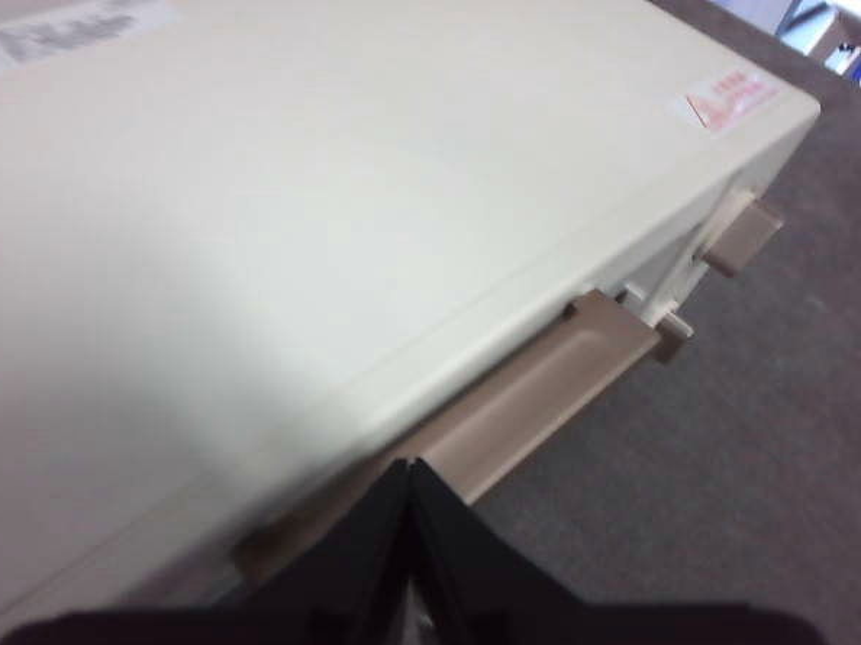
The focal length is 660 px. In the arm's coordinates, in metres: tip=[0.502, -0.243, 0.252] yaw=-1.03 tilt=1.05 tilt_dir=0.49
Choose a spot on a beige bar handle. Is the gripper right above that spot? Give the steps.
Beige bar handle: at (515, 421)
Where the gripper would land: (404, 551)
Error right in the image ~ 0.031 m
Error up in the image ~ 0.042 m
Image right, in the arm's axes = (cos(yaw), sin(yaw)) = (cos(-1.03), sin(-1.03)) = (0.515, -0.857)
Image up, in the arm's axes = (-sin(yaw), cos(yaw)) = (0.857, 0.515)
Move = error right * image right + error up * image up = 0.031 * (0.515, -0.857) + 0.042 * (0.857, 0.515) = (0.052, -0.005) m
Goal = tip + move = (0.502, -0.243) + (0.052, -0.005) = (0.554, -0.248) m
Distance to move = sqrt(0.052**2 + (-0.005)**2) = 0.052 m
Lined up (within 0.02 m)? 0.052 >= 0.02, so no
